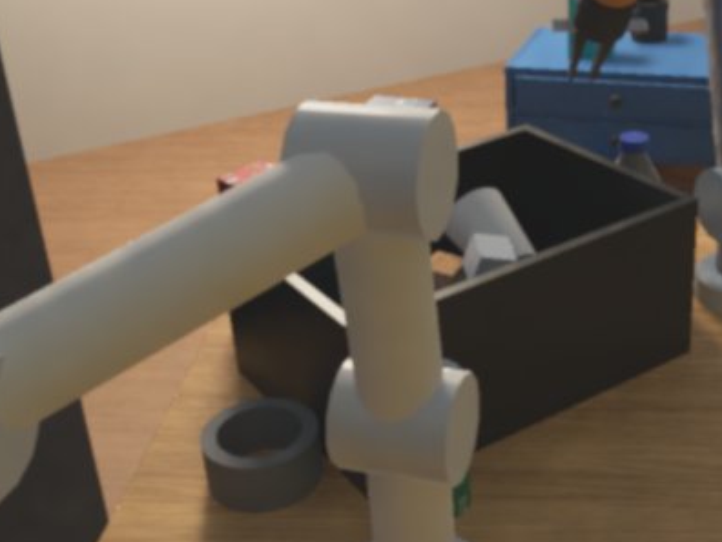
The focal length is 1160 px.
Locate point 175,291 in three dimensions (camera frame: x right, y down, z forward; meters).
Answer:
(-0.098, 0.011, 0.622)

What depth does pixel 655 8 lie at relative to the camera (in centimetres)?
265.6

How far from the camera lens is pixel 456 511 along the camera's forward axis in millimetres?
963

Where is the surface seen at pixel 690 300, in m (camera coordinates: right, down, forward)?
(0.323, 0.029, 1.133)

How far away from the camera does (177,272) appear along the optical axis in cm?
62.3

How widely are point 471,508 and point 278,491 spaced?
16.4cm

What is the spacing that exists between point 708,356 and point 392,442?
0.503 m

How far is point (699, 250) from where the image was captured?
1.350 metres

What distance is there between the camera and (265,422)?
1.066 meters

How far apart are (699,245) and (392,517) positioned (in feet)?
2.281

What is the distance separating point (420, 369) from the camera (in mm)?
750

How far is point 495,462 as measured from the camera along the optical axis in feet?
3.393

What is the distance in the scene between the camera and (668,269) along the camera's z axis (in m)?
1.098
